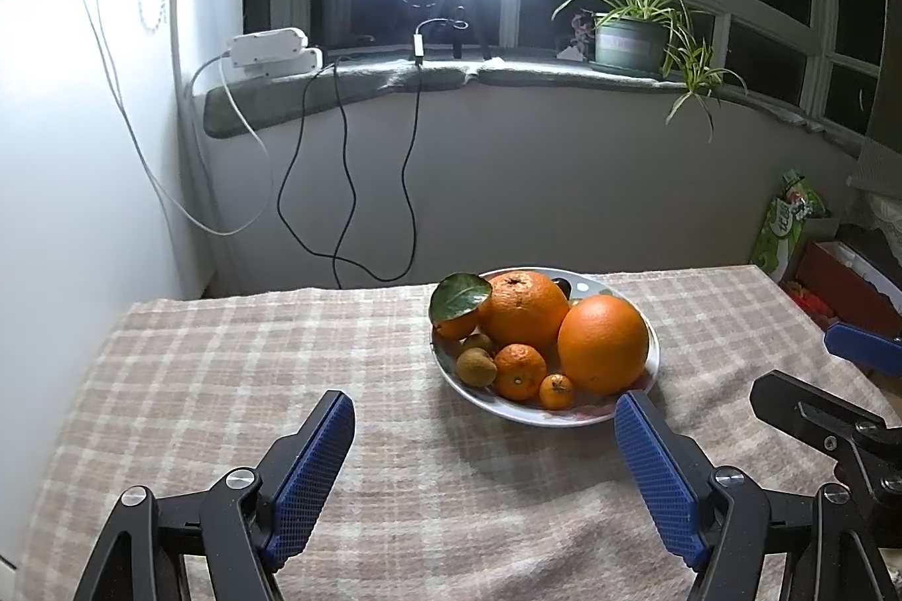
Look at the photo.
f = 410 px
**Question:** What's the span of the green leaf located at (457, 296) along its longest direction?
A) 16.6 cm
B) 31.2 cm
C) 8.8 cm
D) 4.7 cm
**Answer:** D

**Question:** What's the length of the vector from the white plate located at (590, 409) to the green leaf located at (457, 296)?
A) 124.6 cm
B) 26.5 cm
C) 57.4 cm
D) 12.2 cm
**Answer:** D

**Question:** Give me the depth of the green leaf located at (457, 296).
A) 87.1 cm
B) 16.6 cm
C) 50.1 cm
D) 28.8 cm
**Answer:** D

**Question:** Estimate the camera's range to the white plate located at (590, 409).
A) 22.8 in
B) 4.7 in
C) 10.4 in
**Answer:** C

